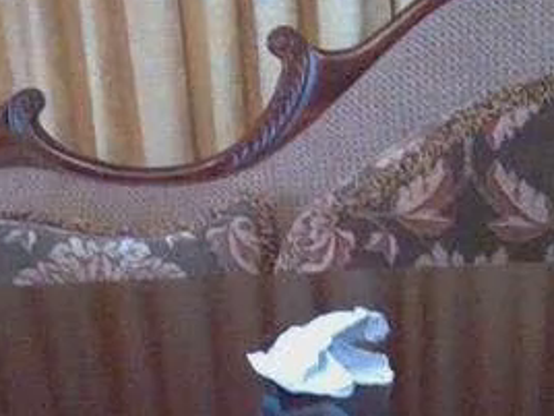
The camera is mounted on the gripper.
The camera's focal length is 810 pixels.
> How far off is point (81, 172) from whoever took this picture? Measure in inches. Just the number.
68.5
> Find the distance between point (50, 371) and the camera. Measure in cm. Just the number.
39.1
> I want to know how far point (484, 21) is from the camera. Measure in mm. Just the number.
1585
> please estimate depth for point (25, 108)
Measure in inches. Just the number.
68.3
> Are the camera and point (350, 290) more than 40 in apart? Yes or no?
No
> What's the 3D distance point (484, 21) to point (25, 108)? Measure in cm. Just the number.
94.9
